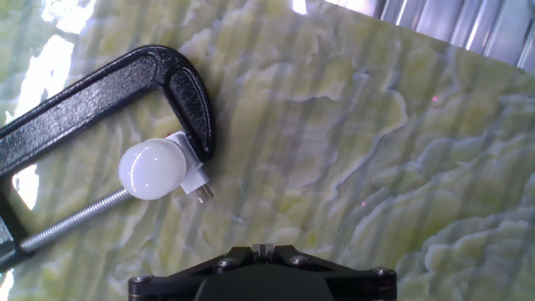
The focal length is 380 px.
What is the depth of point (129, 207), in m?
0.420
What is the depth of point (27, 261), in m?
0.428
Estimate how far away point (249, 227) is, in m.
0.421
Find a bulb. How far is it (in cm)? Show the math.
Location: (153, 167)
Edge pixels: (122, 184), (183, 153)
Apparent size = √((183 - 122)² + (184 - 153)²) = 68 px
True size ≈ 5.5 cm
Depth = focal length × true size / apparent size = 380 × 5.5 / 68 = 30.7 cm
